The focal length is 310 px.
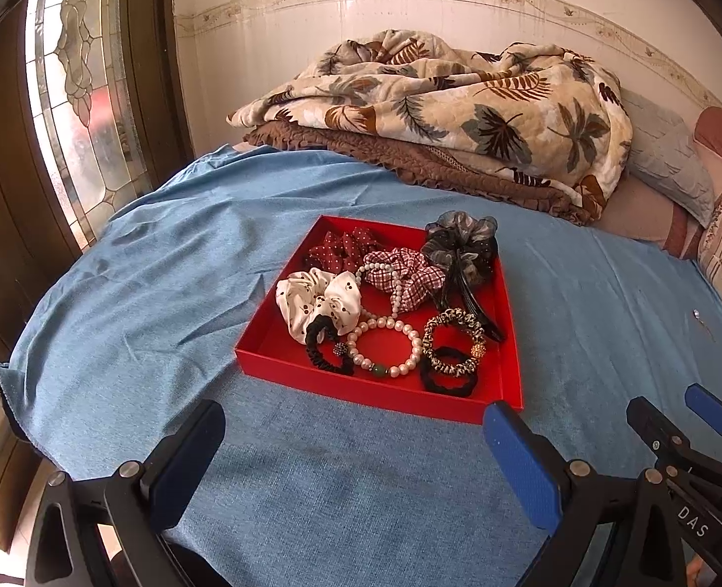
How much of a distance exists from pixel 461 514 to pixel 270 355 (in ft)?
0.69

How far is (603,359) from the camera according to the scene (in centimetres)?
27.4

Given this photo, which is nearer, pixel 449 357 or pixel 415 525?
pixel 415 525

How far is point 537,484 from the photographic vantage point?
62 mm

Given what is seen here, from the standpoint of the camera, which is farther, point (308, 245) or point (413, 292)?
point (308, 245)

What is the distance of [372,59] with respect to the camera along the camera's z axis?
0.67m

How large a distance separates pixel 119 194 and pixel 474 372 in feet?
3.64

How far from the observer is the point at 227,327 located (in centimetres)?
29.1

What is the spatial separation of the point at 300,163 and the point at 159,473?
0.64 metres

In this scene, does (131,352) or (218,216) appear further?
(218,216)

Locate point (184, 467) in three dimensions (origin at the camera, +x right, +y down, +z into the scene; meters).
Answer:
(-0.053, 0.051, 0.069)

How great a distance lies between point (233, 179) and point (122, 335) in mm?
419

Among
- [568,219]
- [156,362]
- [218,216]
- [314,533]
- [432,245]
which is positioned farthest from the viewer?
[568,219]

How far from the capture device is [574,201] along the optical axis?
520mm

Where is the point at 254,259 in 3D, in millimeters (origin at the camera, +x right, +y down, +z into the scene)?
(-138, -45, 382)

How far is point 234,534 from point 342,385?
0.14 meters

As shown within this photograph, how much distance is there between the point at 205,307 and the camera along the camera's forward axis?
0.31 m

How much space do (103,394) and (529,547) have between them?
407 mm

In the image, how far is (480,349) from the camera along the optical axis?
250 millimetres

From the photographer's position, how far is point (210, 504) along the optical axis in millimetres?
164

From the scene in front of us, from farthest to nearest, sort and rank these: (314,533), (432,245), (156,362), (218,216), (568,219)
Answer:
1. (568,219)
2. (218,216)
3. (432,245)
4. (156,362)
5. (314,533)

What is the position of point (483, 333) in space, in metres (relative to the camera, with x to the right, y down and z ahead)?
(0.109, 0.034, 0.255)

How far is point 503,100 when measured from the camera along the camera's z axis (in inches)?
18.16
